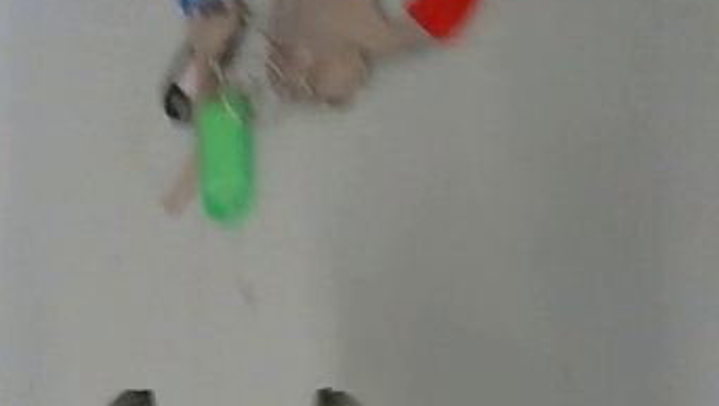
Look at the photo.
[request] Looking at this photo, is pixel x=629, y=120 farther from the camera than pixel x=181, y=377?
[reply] no
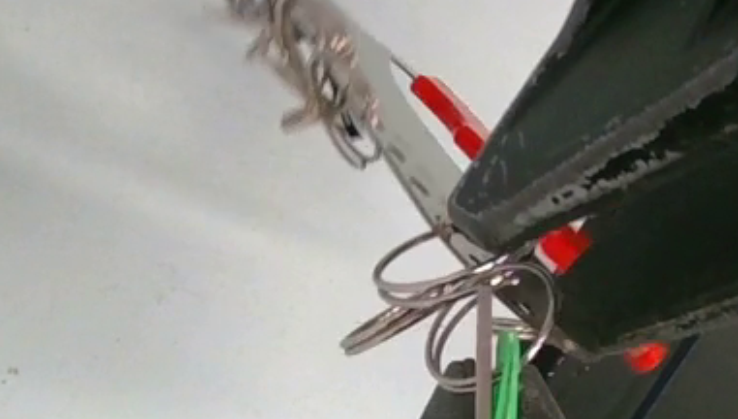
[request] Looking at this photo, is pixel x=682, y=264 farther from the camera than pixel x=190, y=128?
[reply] no
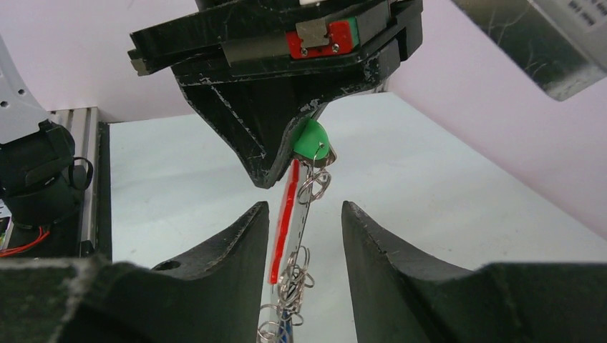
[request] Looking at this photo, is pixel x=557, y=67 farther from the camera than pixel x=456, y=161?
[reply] no
